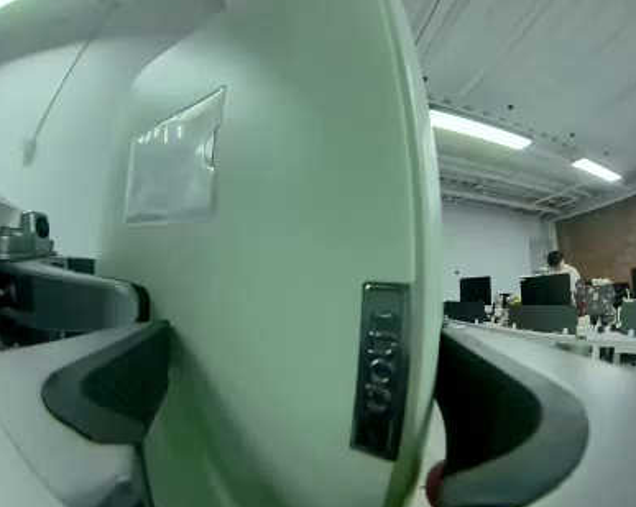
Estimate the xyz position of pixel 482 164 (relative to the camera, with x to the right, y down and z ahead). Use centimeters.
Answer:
(272.2, -132.1, 350.2)

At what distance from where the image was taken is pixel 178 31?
98.0 cm

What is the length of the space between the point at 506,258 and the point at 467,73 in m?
4.539

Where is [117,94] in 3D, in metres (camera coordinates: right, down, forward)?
(-1.069, -0.789, 0.890)

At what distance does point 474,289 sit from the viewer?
3.387 m

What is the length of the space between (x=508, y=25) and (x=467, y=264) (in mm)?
4235

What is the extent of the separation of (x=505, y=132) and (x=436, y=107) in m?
0.794

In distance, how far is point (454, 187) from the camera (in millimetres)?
4428

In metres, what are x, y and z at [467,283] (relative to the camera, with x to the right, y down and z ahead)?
(2.246, 0.518, 3.557)

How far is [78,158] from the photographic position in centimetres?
83.1

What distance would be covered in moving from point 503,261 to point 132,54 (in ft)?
21.622

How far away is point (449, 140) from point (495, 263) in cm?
315.3

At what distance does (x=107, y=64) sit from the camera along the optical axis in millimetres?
887

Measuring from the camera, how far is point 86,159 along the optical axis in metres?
0.841

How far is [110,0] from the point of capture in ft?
2.781

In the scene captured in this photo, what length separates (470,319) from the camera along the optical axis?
2.985m

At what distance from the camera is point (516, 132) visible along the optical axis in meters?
1.833
